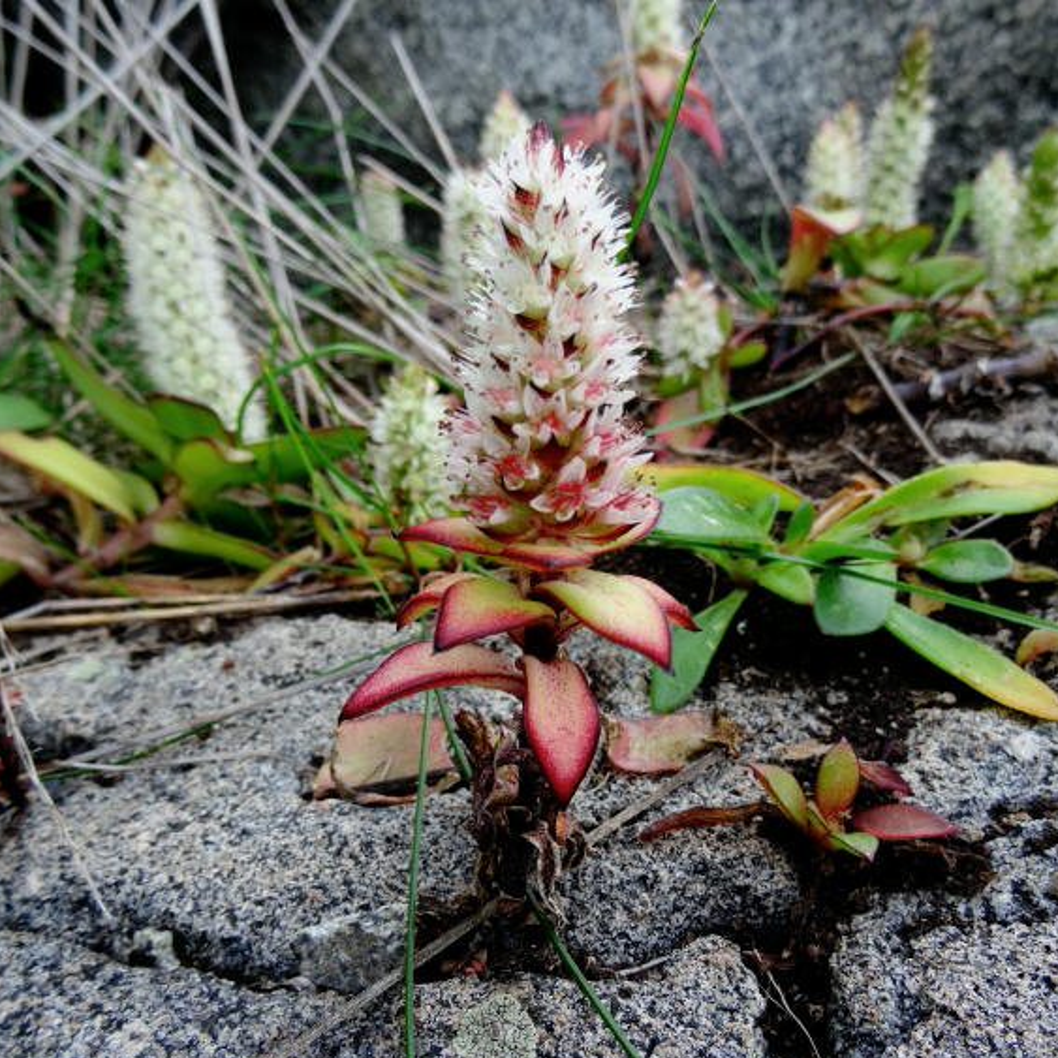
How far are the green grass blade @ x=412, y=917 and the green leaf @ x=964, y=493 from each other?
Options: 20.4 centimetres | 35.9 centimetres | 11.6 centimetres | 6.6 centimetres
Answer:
11.6 centimetres
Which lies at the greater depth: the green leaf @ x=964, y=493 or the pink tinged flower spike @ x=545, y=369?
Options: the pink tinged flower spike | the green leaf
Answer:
the green leaf
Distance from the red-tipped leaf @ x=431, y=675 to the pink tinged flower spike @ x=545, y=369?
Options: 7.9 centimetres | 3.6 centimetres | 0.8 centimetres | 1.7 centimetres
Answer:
3.6 centimetres
